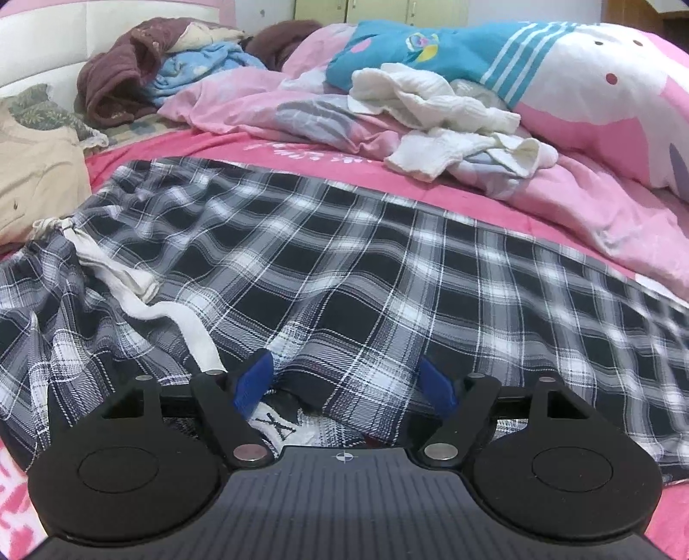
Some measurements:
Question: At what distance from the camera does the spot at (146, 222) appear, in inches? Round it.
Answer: 9 in

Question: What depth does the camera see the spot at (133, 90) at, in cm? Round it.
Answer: 49 cm

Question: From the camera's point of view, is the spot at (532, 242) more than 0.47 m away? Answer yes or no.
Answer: no

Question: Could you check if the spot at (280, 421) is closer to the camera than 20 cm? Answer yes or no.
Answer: yes

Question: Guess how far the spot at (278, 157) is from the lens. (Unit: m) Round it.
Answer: 0.42 m

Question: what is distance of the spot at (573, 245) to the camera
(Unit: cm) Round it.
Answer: 31 cm

